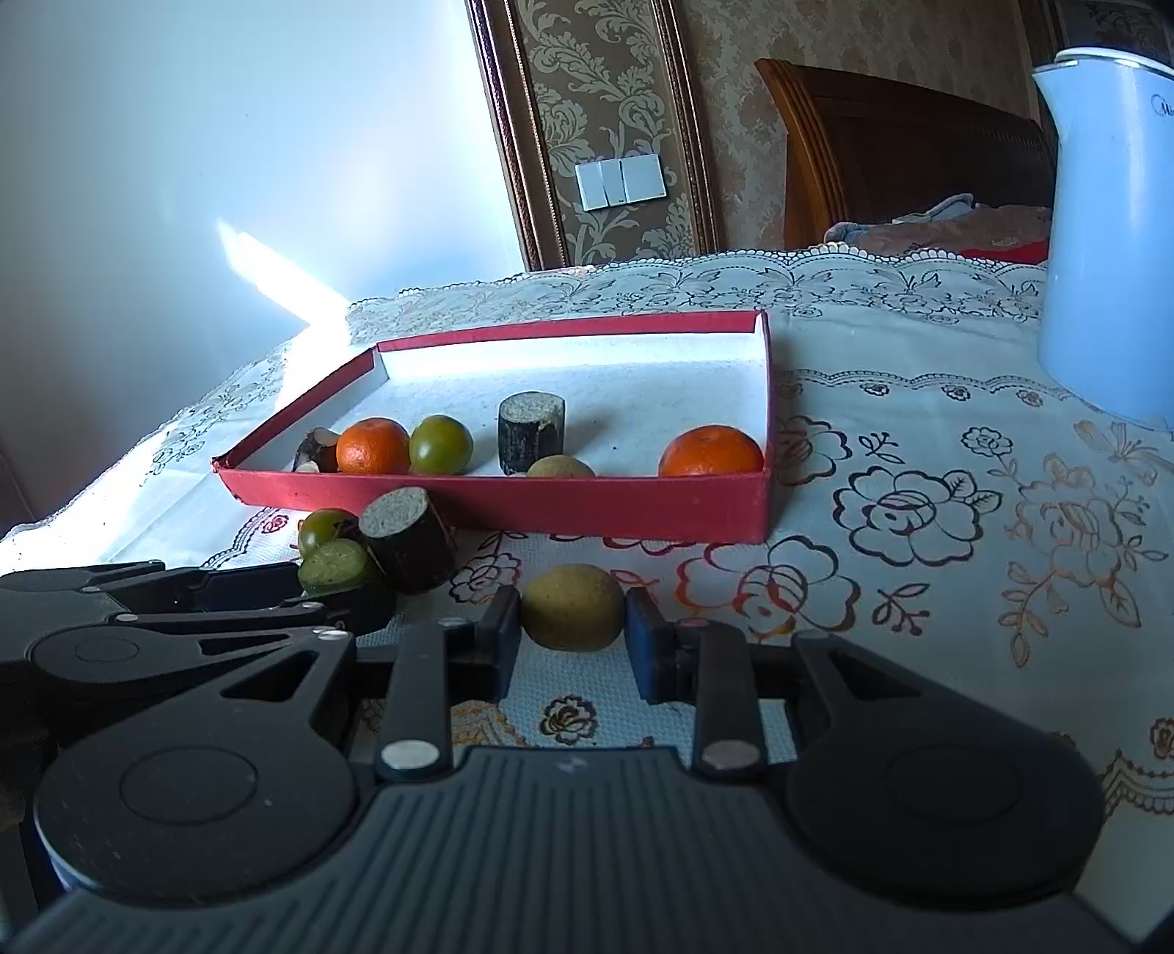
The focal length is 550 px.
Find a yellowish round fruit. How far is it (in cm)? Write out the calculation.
Position in the image: (573, 606)
Edge pixels: (573, 563), (573, 651)
Apparent size = 651 − 563 = 88 px
Physical size ≈ 2.3 cm
Distance from the camera = focal length × physical size / apparent size = 550 × 2.3 / 88 = 14.4 cm
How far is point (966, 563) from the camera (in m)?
0.16
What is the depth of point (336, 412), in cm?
39.7
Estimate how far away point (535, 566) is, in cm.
22.1
